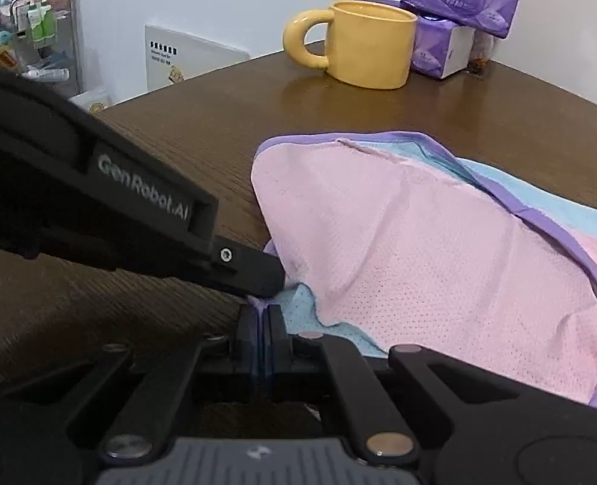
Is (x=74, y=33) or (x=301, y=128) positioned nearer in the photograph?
(x=301, y=128)

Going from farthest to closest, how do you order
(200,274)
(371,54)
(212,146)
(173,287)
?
(371,54) → (212,146) → (173,287) → (200,274)

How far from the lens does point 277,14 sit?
0.891 m

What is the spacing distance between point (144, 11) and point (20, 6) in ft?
1.851

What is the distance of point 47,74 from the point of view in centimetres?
147.7

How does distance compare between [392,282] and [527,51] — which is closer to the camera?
[392,282]

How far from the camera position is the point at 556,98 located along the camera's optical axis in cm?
52.8

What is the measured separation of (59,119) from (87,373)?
0.051m

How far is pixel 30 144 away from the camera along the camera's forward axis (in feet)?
0.240

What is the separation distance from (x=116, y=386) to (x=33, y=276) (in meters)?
0.174

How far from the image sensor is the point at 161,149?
31.9 centimetres

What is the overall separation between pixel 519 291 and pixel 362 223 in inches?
4.01

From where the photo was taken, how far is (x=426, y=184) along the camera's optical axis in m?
0.302

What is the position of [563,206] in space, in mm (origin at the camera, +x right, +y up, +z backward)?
(206, 23, -303)

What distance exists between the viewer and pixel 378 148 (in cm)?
33.2

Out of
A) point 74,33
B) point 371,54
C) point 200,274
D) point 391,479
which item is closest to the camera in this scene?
point 391,479

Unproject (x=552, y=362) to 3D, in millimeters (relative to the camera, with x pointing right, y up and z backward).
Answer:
(129, -62, -195)

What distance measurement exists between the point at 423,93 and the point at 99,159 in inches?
17.25

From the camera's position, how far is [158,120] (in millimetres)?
356

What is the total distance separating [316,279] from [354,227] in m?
0.050

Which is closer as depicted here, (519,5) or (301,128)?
(301,128)

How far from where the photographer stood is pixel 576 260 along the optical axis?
0.830 ft

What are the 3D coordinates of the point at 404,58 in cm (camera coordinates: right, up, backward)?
(11.5, 19.1, -43.7)
